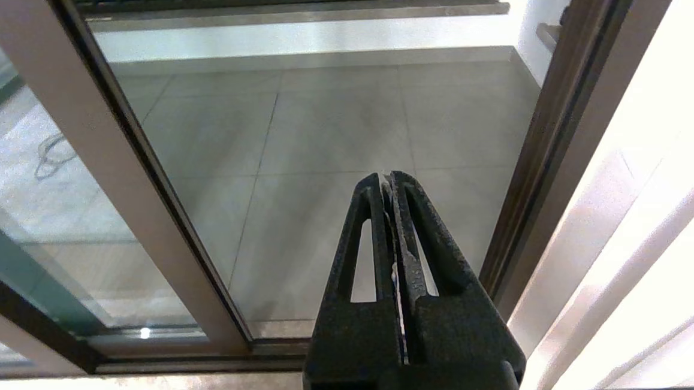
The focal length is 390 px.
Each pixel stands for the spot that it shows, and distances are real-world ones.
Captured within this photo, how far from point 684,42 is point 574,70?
9.7cm

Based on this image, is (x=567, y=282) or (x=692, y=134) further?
(x=567, y=282)

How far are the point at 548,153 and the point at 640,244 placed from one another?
12.7 cm

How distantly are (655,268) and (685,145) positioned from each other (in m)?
0.12

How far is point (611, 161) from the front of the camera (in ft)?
1.13

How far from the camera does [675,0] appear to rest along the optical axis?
25.7 cm

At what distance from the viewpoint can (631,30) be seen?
287 mm

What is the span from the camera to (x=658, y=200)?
0.30 meters

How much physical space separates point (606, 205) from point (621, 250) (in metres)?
0.04

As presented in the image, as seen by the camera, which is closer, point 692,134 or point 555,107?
point 692,134

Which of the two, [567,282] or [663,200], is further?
[567,282]

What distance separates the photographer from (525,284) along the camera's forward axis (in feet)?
1.77

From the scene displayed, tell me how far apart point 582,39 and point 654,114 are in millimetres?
93

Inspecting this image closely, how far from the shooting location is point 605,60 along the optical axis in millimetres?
314

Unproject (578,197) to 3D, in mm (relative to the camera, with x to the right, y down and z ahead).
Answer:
(247, 3, 401)

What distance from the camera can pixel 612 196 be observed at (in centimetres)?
34.8

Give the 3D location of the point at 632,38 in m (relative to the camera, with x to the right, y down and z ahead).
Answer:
(0.221, -0.122, 0.288)

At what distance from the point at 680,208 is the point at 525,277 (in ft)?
0.89

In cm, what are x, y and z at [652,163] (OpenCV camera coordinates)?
(24.6, -2.5, 29.9)

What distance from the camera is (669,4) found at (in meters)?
0.26

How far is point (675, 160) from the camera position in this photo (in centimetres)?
27.9
